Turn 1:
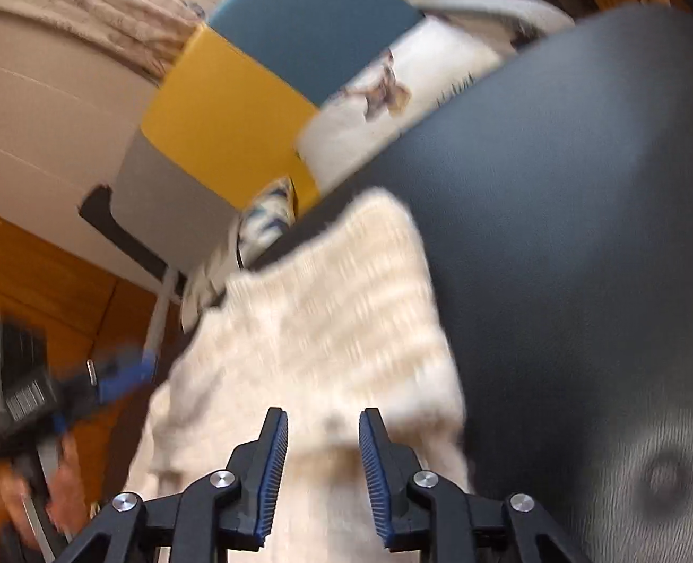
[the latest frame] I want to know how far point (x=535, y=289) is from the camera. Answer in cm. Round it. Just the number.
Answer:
13
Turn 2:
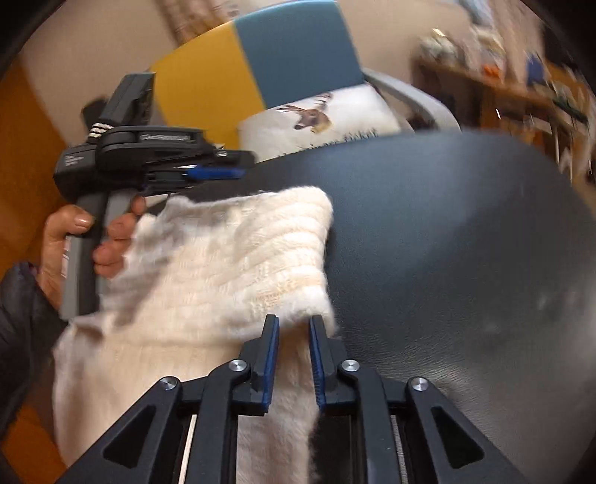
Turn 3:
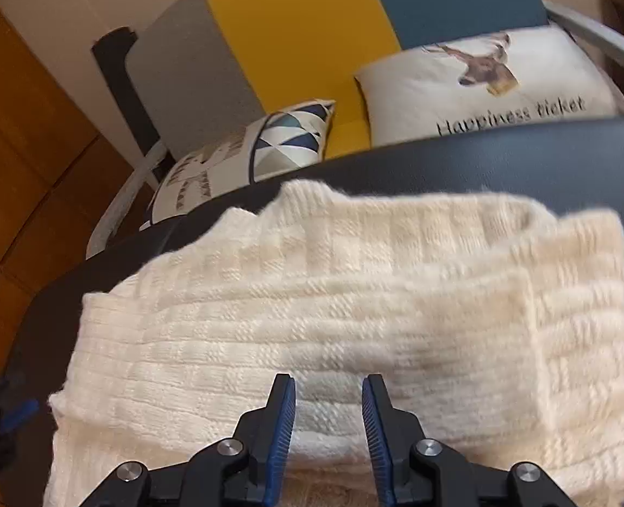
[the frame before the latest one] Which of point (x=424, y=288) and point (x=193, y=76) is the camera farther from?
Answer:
point (x=193, y=76)
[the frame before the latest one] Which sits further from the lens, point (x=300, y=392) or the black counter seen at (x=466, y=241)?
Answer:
black counter seen at (x=466, y=241)
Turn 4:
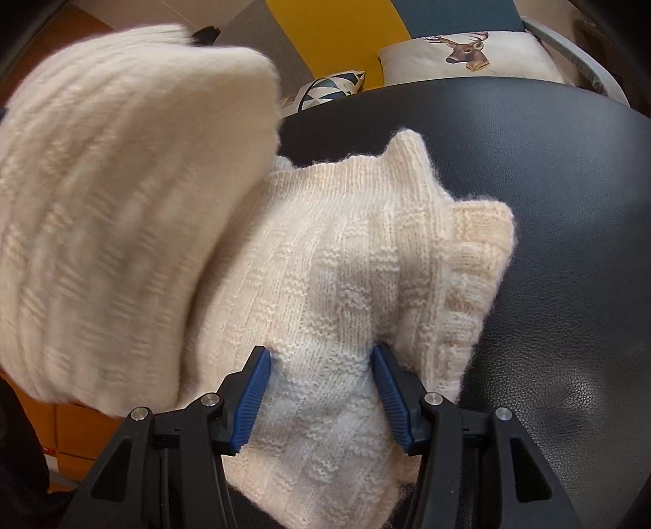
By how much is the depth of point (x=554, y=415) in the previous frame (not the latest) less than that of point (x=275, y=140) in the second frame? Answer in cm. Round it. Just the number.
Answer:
50
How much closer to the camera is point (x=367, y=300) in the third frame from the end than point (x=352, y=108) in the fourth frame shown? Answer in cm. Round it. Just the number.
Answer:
13
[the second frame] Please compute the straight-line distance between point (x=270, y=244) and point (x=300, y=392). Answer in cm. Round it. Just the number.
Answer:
10
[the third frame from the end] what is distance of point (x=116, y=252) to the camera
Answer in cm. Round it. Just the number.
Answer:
16
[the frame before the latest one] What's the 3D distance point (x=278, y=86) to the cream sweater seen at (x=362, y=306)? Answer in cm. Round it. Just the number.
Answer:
77
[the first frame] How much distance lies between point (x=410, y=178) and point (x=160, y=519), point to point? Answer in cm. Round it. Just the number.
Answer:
24
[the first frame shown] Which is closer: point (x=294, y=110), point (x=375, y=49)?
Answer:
point (x=375, y=49)
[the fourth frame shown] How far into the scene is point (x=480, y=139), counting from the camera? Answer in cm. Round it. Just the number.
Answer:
17
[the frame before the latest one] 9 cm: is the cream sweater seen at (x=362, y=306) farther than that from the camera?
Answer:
yes
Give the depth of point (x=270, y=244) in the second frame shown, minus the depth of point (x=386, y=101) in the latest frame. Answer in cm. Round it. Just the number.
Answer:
-10
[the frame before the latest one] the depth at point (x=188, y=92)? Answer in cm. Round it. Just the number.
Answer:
85
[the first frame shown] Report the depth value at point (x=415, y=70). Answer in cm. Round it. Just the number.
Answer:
50
